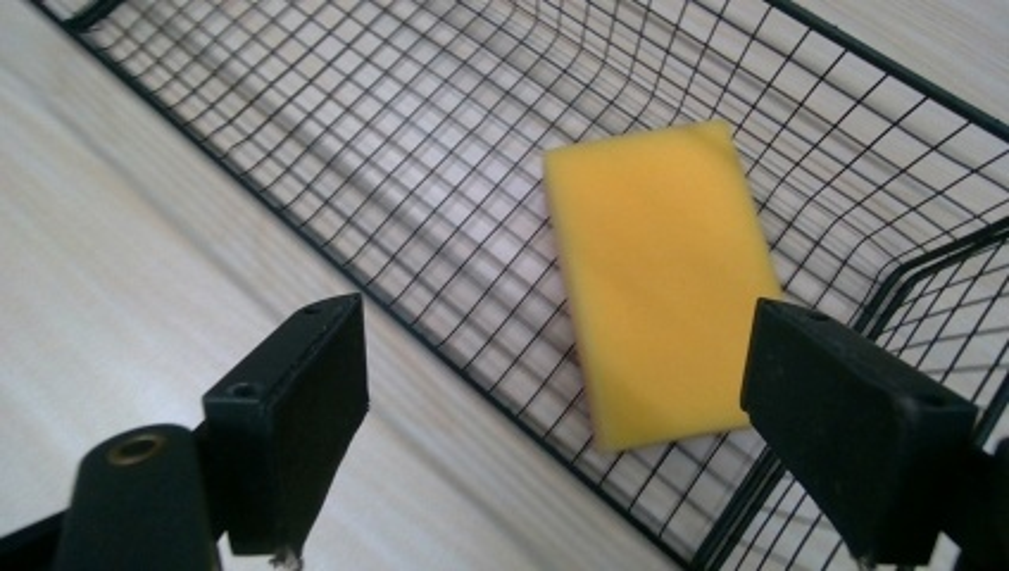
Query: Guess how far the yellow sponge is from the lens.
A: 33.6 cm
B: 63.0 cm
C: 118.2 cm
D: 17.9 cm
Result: D
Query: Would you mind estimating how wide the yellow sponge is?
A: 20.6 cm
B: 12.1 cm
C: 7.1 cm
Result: C
